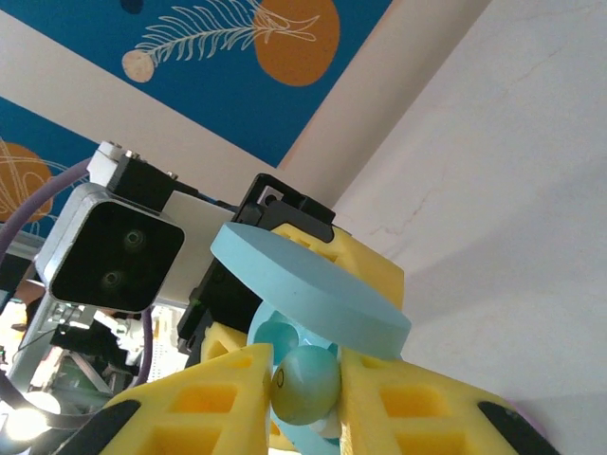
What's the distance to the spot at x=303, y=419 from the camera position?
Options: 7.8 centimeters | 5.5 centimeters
7.8 centimeters
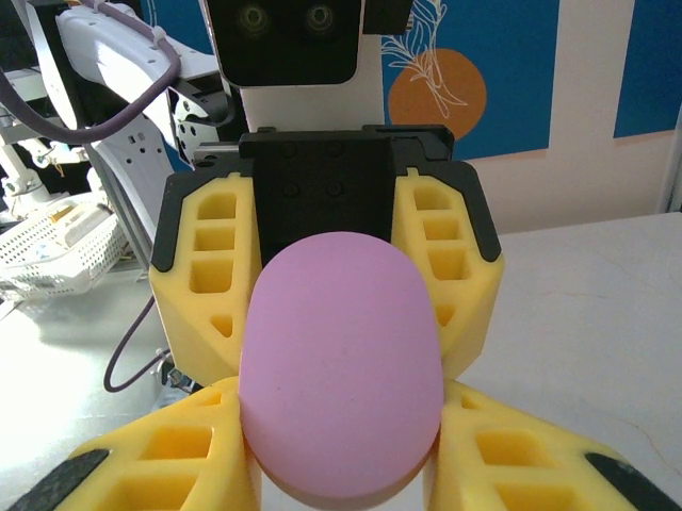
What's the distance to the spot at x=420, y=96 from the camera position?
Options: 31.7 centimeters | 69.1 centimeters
69.1 centimeters
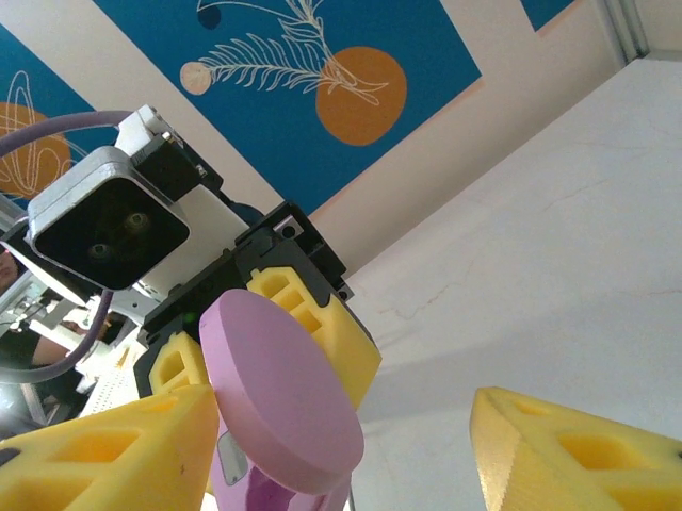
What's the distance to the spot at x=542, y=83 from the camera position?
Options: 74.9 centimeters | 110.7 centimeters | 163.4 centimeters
74.9 centimeters
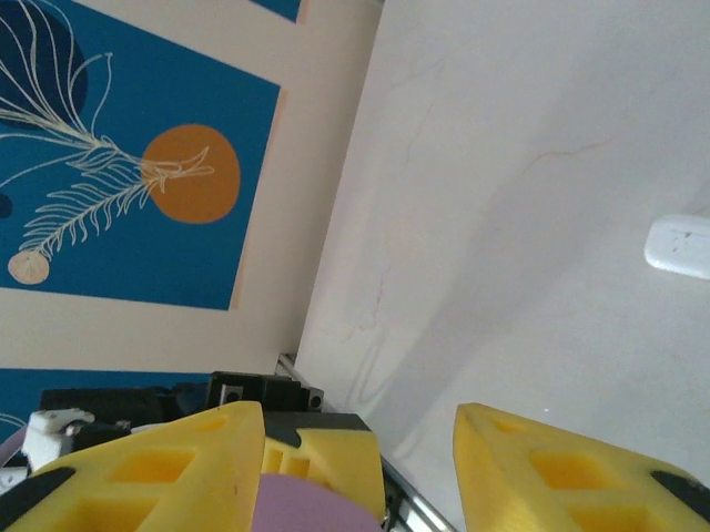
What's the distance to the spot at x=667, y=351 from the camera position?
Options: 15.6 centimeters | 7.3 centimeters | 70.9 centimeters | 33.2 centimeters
33.2 centimeters
